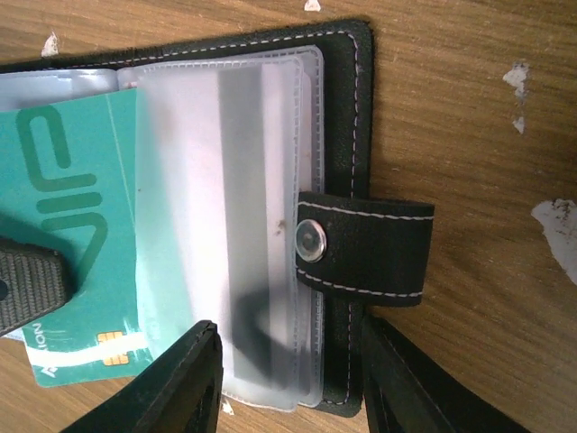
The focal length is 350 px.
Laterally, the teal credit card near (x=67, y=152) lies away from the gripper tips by 6.6cm left.
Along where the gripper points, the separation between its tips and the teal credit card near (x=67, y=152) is 2.9cm.
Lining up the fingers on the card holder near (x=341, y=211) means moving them 1.0cm right and 4.0cm up.
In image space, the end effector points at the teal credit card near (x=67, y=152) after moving up.
